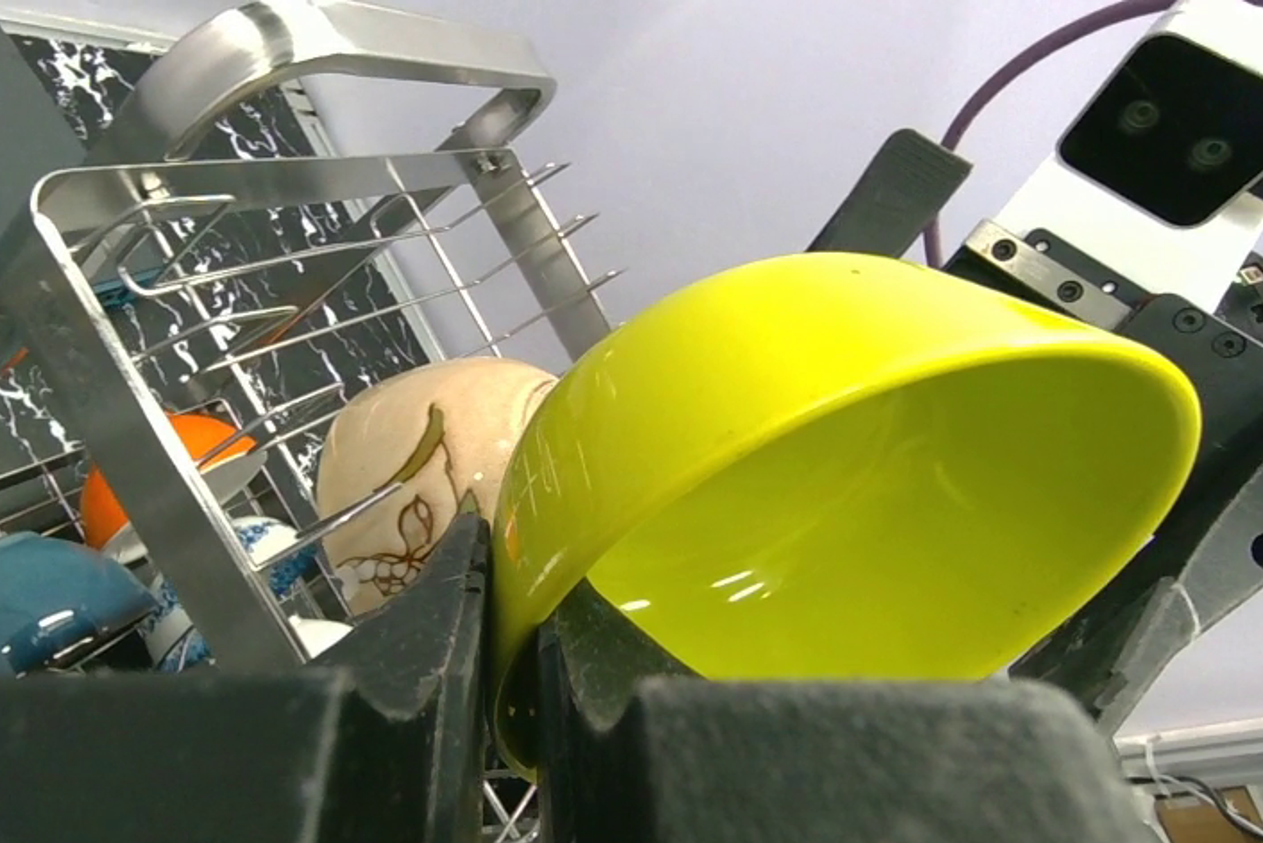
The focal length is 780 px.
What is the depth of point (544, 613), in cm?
9.5
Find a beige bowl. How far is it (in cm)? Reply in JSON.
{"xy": [426, 430], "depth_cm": 22.9}
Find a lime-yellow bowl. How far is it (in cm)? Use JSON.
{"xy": [854, 464], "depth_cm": 16.5}
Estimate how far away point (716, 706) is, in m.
0.033
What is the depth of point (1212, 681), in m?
0.646
